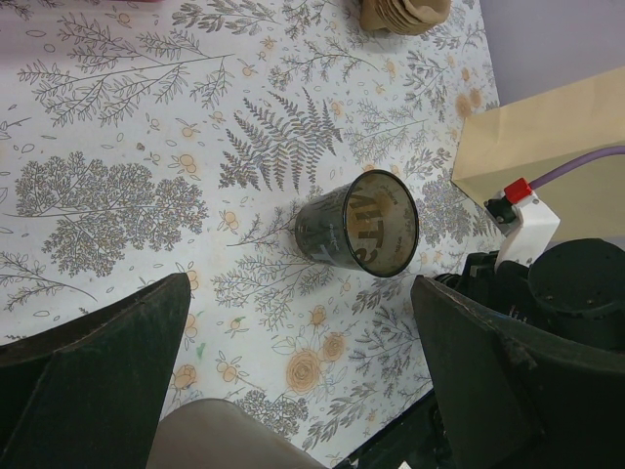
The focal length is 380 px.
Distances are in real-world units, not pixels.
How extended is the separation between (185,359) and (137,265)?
0.277 feet

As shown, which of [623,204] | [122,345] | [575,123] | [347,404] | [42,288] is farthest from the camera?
[623,204]

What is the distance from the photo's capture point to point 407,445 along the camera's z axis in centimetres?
45.2

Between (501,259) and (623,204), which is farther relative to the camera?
(623,204)

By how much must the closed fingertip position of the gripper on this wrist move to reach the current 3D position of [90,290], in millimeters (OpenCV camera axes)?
(-152, 20, 122)

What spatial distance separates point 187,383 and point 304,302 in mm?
130

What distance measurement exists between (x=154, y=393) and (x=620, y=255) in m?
0.267

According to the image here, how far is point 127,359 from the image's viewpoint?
99 millimetres

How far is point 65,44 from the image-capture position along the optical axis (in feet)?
0.895

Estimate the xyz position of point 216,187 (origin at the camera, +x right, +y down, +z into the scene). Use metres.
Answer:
(-0.077, -0.044, 0.333)

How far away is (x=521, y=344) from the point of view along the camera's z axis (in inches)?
3.19

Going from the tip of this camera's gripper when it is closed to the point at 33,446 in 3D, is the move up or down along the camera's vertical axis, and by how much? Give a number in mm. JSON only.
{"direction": "down", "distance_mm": 19}

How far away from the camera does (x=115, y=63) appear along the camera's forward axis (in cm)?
29.1

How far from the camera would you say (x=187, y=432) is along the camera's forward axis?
0.869 ft

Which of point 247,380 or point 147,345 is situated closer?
point 147,345

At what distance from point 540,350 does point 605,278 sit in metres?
0.203

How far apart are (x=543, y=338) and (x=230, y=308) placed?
277 mm

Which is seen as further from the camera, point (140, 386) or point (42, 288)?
point (42, 288)

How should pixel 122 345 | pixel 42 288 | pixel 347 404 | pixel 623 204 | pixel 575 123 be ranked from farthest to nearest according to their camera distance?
pixel 623 204 > pixel 575 123 > pixel 347 404 > pixel 42 288 > pixel 122 345

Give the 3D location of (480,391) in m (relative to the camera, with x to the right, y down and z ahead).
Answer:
(0.043, 0.038, 0.094)

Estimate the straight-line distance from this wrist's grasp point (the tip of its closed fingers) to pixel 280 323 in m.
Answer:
0.222

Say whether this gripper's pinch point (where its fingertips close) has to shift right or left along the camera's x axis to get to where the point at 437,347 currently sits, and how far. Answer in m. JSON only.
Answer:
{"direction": "right", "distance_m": 0.044}

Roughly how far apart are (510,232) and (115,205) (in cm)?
32.4

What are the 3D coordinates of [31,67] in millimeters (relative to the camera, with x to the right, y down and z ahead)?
(-188, -117, 260)

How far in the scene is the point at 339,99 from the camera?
422 mm

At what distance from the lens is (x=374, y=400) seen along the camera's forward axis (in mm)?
423

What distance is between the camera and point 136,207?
0.963 ft
